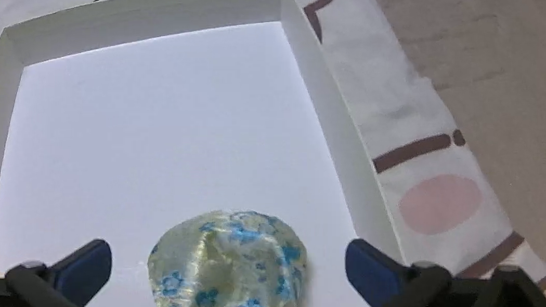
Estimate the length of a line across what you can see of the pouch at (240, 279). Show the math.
Actual size ≈ 8.9 cm
Opposite edges: (148, 279), (307, 279)
Apparent size = 307 - 148 = 159 px
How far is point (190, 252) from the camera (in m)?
0.21
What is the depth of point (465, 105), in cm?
32.8
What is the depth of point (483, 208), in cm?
22.4
